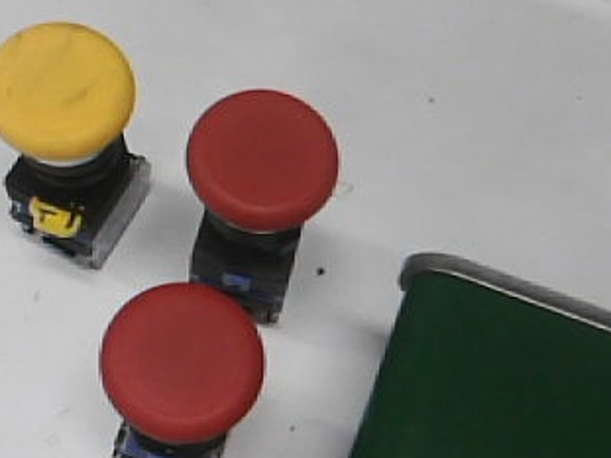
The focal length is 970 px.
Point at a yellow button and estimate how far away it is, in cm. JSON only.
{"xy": [57, 85], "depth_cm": 24.2}
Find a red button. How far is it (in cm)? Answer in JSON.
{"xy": [262, 158], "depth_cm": 24.0}
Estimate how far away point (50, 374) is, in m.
0.298
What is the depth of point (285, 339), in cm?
30.5
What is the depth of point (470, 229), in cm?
31.9
